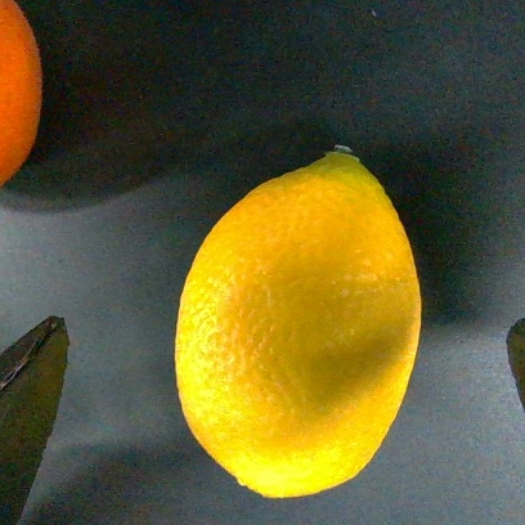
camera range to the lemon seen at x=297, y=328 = 10.6 cm
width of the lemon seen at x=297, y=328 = 6.1 cm
